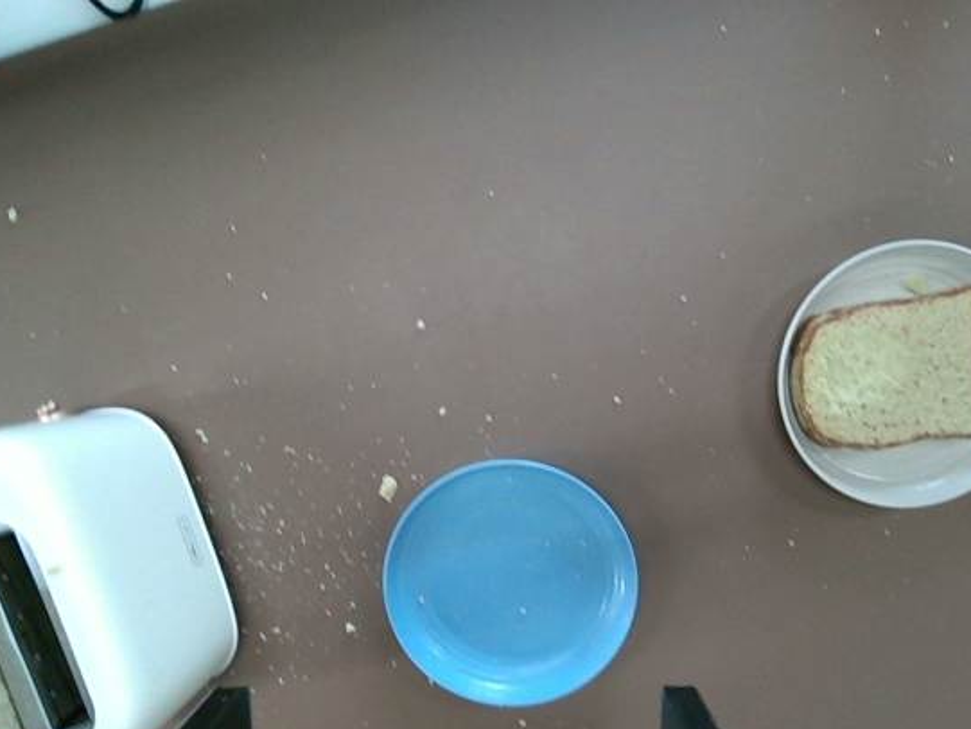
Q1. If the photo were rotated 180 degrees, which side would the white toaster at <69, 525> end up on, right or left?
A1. right

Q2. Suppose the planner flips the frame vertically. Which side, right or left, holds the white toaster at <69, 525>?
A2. left

